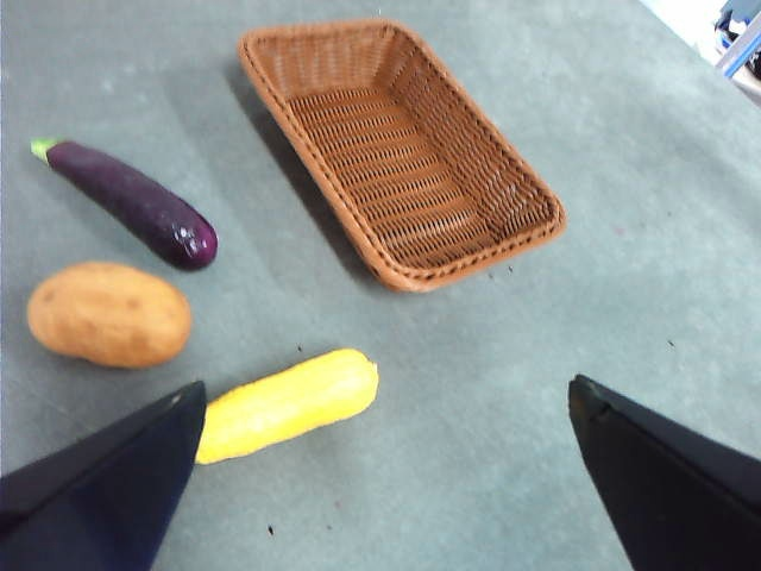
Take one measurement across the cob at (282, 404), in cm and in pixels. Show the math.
Physical size ~ 4.2 cm
Endpoints: (272, 375), (295, 437)
Size in the image = sqrt((295 - 272)**2 + (437 - 375)**2) = 66 px
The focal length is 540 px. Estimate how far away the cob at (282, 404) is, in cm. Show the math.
Distance = focal length * physical size / size in the image = 540 * 4.2 / 66 = 34.4 cm
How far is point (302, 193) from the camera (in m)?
0.488
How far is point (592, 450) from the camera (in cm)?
12.0
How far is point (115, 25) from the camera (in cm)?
54.2
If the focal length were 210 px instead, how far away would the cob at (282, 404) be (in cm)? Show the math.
Distance = focal length * physical size / size in the image = 210 * 4.2 / 66 = 13.4 cm
